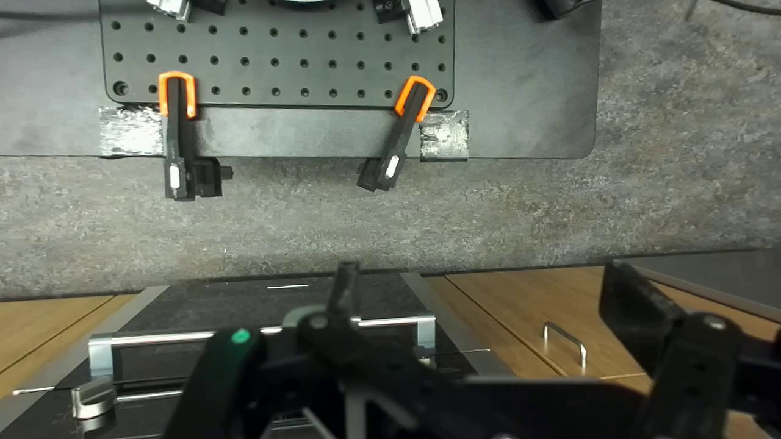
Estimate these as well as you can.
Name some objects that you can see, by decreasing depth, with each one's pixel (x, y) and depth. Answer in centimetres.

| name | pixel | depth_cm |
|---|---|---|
| wooden cabinet | [521, 302] | 91.6 |
| wooden cabinet | [33, 333] | 79.6 |
| wooden cabinet | [521, 360] | 64.9 |
| black orange clamp | [418, 94] | 40.9 |
| perforated metal plate | [260, 52] | 40.2 |
| black orange clamp | [188, 175] | 39.5 |

